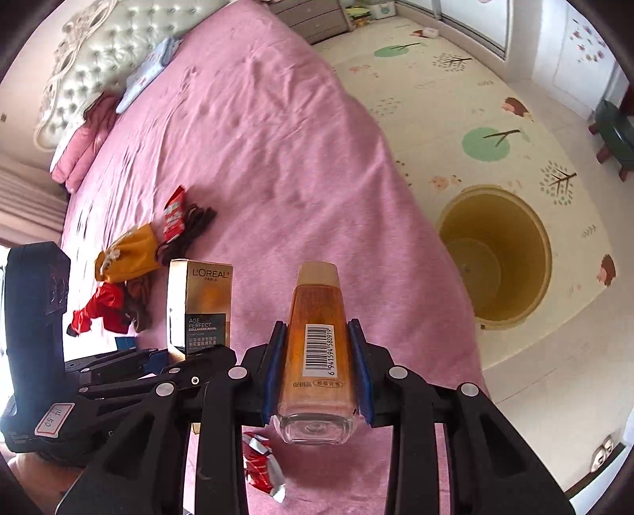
Along the camera's viewing axis, the amber bottle near (x=317, y=345) is 93mm out.
Of the two, the pink bed near (x=258, y=159) and the yellow bin near (x=499, y=258), the farther is the yellow bin.
Seen from the camera, the point at (x=208, y=330) lies at a depth of 141mm.
Along the camera's viewing axis, the floor mat near (x=456, y=99) is 700mm out.
In camera coordinates, the point at (x=300, y=62) has a depth of 323mm.
